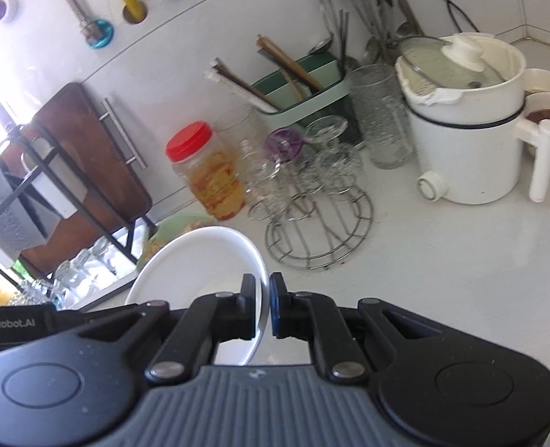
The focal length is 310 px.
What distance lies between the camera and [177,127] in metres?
0.540

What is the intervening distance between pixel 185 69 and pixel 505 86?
0.489 m

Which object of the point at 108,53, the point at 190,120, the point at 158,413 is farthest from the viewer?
the point at 190,120

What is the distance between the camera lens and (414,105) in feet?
1.039

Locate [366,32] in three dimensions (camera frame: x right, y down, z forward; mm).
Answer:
(173, -343, 465)

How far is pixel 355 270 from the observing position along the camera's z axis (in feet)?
1.249

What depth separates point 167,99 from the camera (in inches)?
19.83

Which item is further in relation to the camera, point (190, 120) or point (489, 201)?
point (190, 120)

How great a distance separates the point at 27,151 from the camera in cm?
34.2

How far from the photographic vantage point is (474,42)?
254mm

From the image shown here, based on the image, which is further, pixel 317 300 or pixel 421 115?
pixel 421 115

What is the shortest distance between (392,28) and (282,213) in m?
0.382

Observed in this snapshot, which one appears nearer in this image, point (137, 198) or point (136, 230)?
point (137, 198)

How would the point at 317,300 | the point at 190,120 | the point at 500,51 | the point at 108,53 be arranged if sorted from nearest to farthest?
the point at 317,300, the point at 500,51, the point at 108,53, the point at 190,120

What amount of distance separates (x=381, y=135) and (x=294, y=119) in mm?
137

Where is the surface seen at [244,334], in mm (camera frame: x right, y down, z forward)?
(-10, 37, 97)

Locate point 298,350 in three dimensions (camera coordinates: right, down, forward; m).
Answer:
(0.026, 0.138, 0.315)

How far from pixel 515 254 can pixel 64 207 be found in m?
0.652

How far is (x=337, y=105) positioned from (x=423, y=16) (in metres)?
0.325

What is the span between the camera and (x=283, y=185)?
431 millimetres

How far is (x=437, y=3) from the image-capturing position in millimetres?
470

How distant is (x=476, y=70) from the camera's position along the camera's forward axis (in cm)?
26.4

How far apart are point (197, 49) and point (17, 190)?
0.391 m
